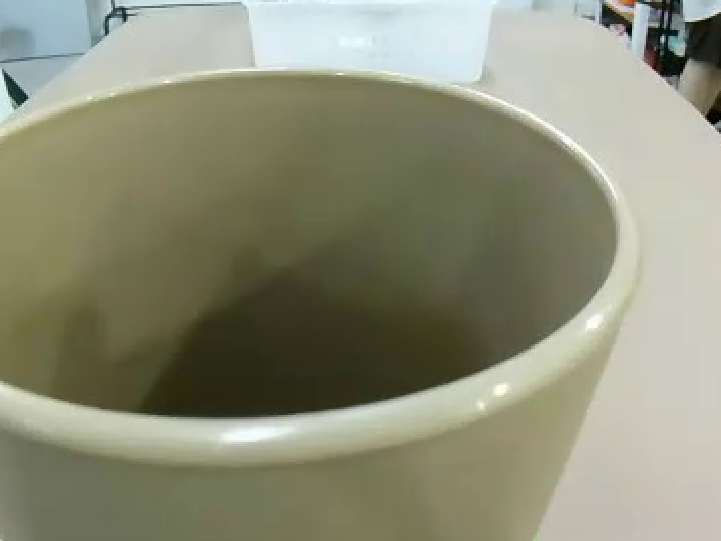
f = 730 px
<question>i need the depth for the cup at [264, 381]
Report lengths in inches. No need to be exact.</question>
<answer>about 5 in</answer>
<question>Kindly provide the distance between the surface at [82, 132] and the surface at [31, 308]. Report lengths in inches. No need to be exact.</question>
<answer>about 1 in</answer>
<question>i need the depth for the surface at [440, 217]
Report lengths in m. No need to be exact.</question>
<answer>about 0.11 m</answer>
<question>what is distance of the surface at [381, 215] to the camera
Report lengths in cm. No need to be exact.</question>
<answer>about 12 cm</answer>
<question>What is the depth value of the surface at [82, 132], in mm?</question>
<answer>about 101 mm</answer>
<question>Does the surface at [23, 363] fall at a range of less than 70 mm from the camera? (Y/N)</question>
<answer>N</answer>
